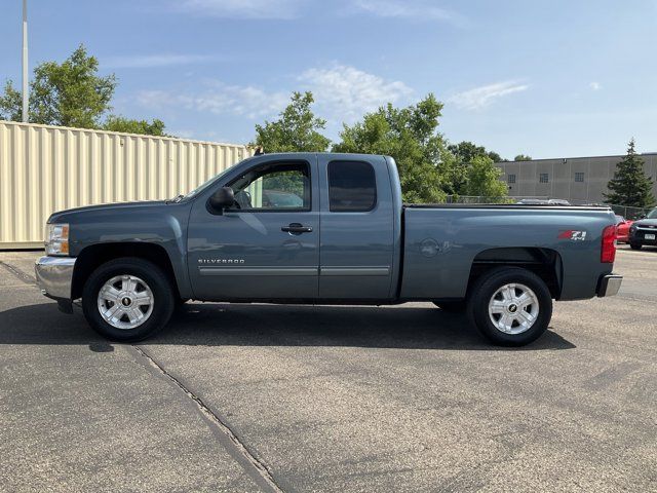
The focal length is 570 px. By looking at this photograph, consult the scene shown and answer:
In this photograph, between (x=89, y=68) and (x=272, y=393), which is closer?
(x=272, y=393)

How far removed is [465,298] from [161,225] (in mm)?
3159

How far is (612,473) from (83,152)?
535 inches

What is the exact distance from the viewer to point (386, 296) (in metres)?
5.73

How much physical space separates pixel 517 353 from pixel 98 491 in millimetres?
4045

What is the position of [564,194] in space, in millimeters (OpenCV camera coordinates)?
(31013, -6824, 75250)

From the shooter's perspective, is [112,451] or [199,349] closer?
[112,451]

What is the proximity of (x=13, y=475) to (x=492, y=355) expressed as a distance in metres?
4.05

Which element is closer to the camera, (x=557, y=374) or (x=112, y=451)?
(x=112, y=451)

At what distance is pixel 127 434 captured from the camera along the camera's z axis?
3.39 meters

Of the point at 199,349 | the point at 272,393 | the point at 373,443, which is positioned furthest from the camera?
the point at 199,349

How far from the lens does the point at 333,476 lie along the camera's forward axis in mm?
2959

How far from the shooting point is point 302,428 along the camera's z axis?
3.55 metres

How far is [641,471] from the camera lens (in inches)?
121

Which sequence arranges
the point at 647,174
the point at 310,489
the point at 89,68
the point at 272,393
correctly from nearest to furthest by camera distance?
the point at 310,489
the point at 272,393
the point at 89,68
the point at 647,174

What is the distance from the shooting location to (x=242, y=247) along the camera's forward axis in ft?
18.3

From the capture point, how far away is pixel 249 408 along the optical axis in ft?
12.7

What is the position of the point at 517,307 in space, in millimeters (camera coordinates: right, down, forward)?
(1896, 611, 5723)

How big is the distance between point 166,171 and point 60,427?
12.3 meters

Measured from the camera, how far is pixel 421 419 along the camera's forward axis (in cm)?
374

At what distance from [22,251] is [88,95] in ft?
54.7

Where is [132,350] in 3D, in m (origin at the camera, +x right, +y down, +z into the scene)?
(-1.82, 0.97, 5.31)

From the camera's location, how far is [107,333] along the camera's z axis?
5535 millimetres
